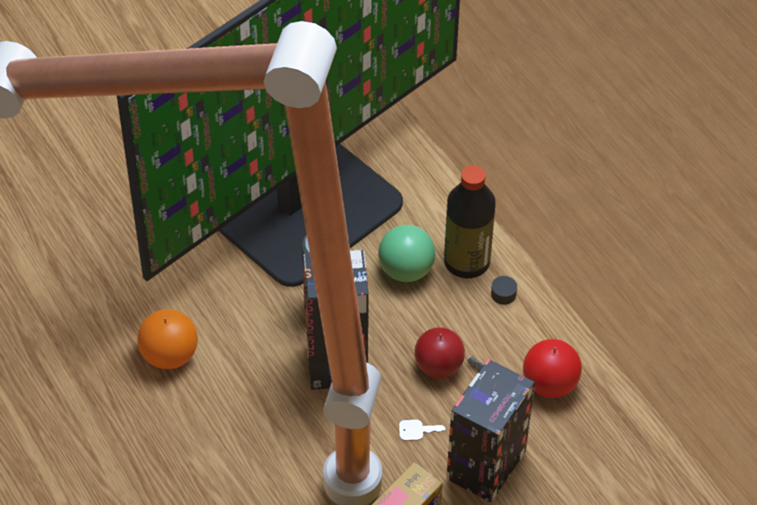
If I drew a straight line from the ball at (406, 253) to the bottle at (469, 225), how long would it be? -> 0.3 feet
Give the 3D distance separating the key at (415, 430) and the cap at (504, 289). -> 0.8 feet
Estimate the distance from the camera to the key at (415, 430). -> 7.9 feet
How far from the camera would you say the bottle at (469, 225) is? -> 8.1 feet
